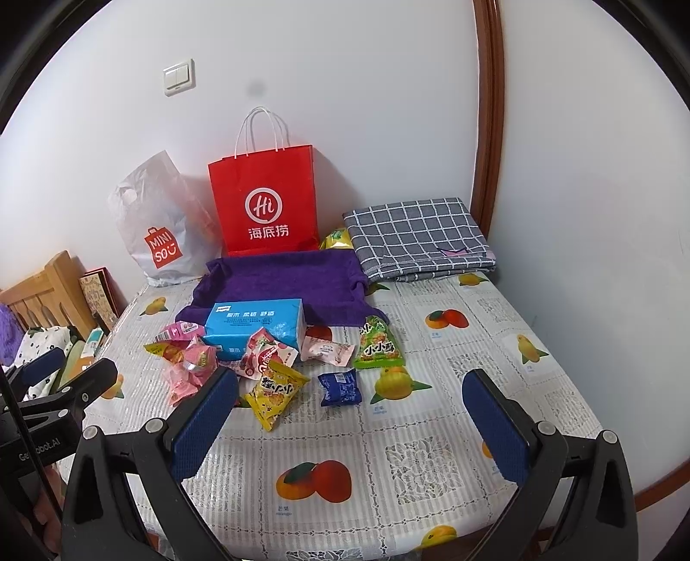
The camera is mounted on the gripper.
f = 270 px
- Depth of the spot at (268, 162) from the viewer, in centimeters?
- Approximately 48.5 cm
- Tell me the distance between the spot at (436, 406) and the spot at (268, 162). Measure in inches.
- Approximately 21.0 in
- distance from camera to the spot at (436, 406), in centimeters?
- Approximately 30.9 cm
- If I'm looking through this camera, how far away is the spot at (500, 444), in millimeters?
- Approximately 69 mm
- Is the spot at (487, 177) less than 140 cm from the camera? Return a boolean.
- True
